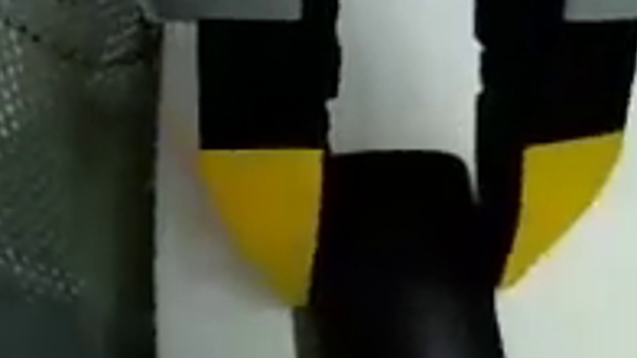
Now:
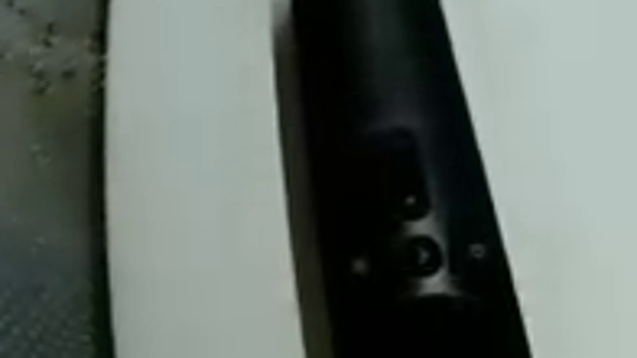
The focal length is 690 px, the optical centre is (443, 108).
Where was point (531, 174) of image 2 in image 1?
out of view
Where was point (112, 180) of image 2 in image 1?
out of view
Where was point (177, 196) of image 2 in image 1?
out of view
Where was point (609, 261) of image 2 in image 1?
out of view
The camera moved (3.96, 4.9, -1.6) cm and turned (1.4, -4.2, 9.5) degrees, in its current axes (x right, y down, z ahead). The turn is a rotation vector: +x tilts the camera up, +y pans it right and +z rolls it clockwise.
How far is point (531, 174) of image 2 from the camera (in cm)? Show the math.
Match in image 1: out of view, so can't triangulate
Depth: about 15.5 cm
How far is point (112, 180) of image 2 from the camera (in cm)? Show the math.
Match in image 1: out of view, so can't triangulate
Depth: about 14.9 cm
